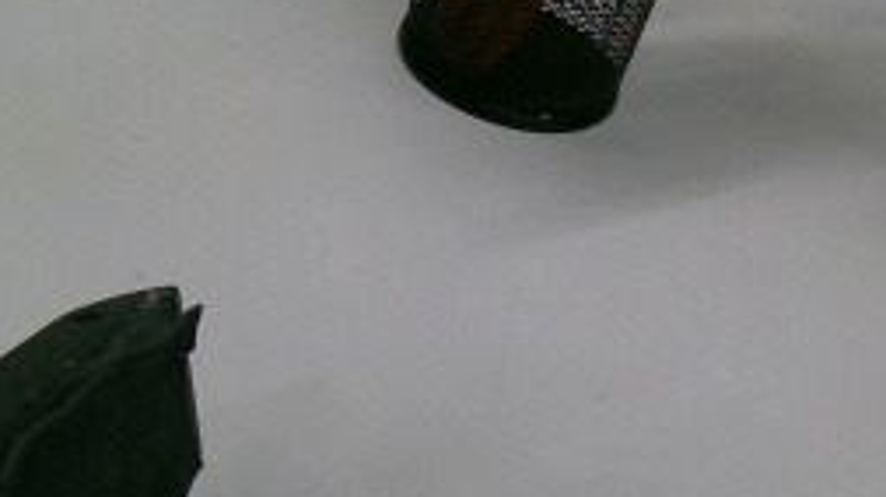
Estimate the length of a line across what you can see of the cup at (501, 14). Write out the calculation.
True size ≈ 8.1 cm
Edge pixels: (407, 14), (649, 14)
Size in the image = 649 - 407 = 242 px
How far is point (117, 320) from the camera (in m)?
0.076
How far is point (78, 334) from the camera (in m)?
0.074
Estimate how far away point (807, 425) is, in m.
0.201
